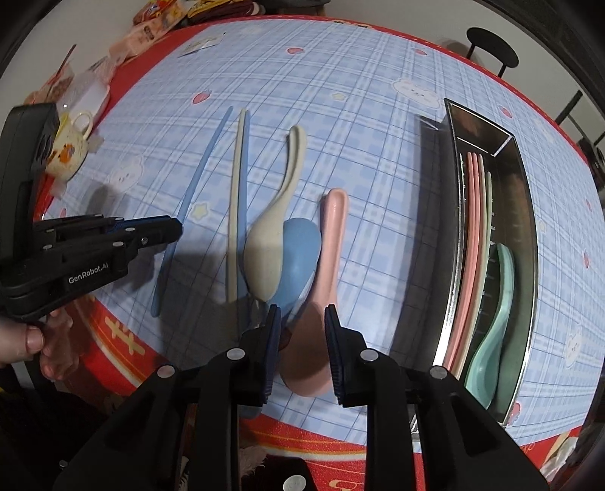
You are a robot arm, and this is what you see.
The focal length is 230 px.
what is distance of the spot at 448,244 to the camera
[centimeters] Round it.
about 13 centimeters

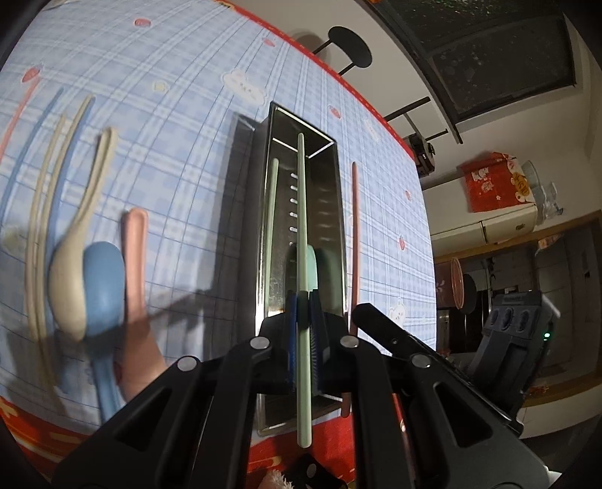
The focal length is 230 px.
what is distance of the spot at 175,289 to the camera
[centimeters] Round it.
about 14 centimeters

